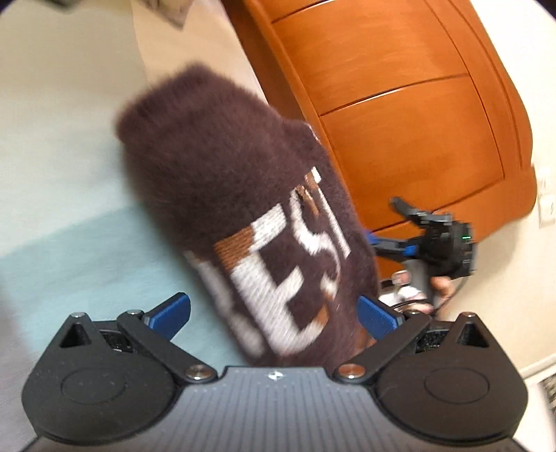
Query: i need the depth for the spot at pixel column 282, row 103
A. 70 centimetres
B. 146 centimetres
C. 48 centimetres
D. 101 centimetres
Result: C
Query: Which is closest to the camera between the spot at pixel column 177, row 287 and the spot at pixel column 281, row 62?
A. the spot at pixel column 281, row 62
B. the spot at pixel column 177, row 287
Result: B
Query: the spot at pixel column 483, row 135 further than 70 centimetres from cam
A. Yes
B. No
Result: B
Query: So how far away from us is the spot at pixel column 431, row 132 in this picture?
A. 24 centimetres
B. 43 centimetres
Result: B
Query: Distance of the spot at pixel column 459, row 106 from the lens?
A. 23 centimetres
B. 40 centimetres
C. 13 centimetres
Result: B
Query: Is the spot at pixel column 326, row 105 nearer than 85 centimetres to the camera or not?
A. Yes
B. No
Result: A
